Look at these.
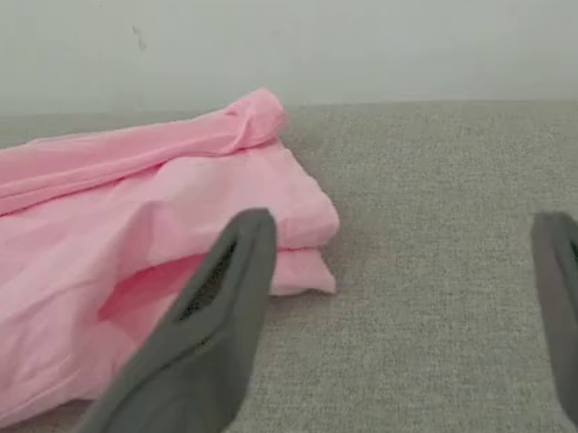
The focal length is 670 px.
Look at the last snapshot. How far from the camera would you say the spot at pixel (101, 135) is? ~331 millimeters
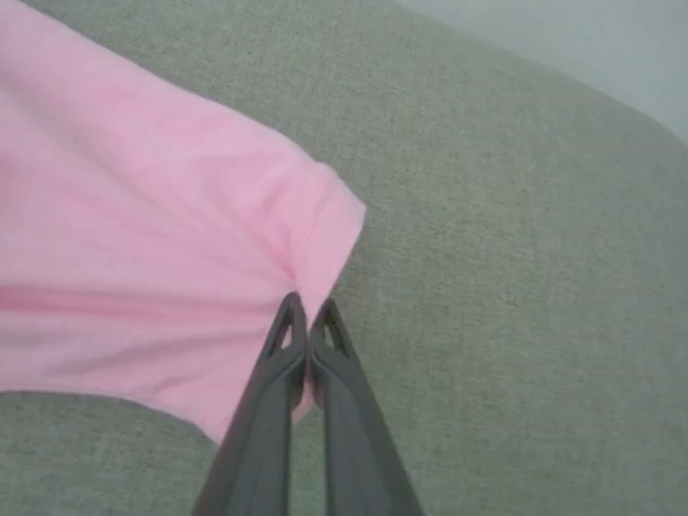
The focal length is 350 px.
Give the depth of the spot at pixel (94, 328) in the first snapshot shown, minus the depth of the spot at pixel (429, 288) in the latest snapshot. 72 millimeters
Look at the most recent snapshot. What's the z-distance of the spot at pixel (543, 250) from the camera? ~191 millimeters
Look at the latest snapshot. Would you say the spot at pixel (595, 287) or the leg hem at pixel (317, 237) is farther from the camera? The spot at pixel (595, 287)
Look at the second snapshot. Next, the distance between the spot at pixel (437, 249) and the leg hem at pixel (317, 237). ~73 millimeters
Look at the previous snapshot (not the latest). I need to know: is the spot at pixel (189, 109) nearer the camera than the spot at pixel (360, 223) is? No
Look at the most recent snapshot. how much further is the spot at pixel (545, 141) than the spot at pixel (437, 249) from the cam ~62 millimeters
